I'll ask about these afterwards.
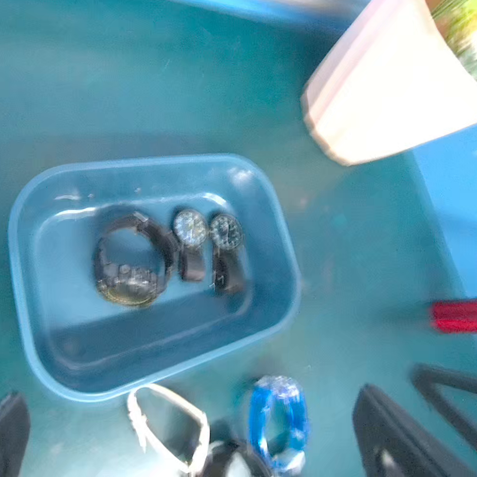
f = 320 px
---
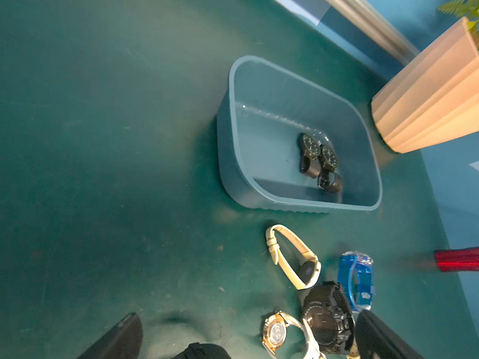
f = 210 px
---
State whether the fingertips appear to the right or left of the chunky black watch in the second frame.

Left.

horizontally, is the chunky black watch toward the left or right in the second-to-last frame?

Left.

